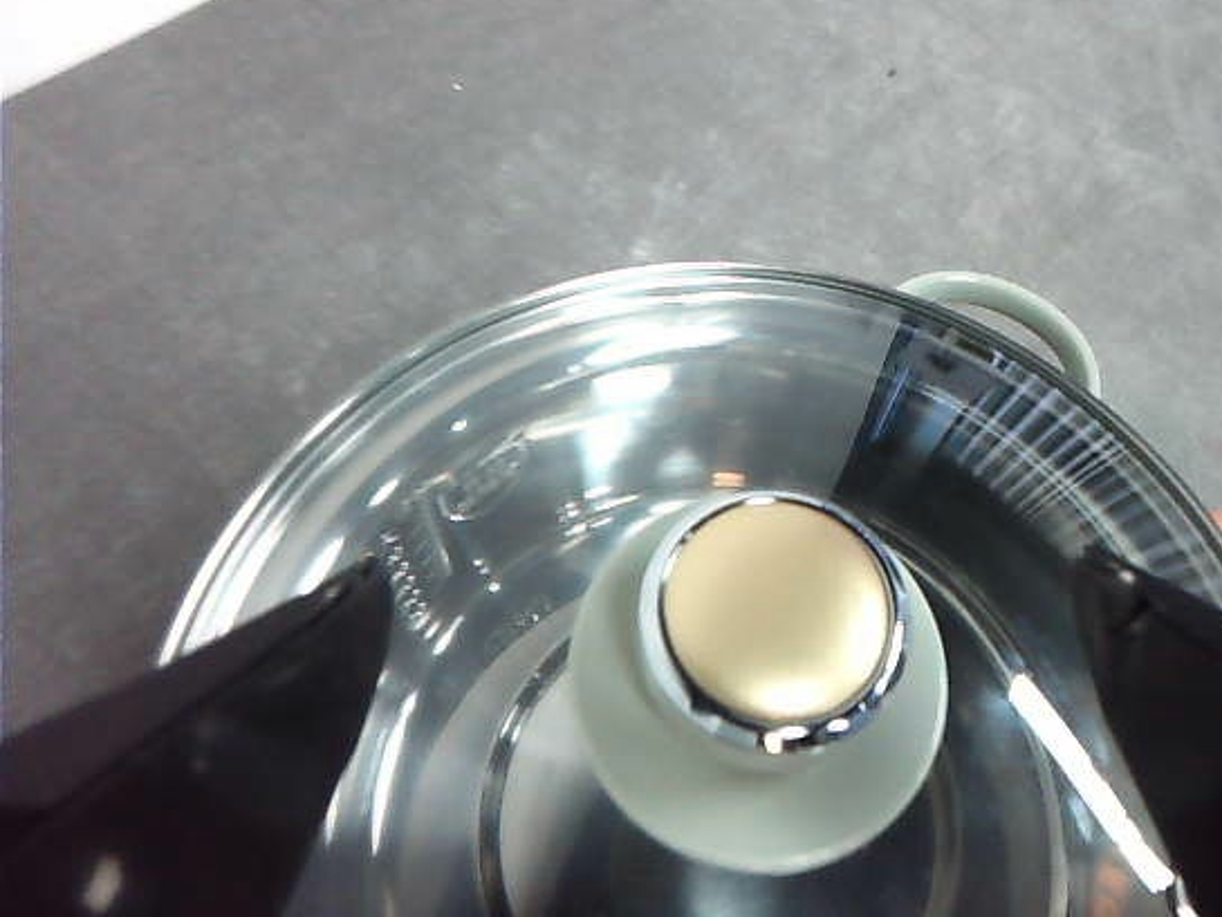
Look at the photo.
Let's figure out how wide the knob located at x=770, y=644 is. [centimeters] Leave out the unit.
6.9

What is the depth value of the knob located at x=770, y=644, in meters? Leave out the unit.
0.168

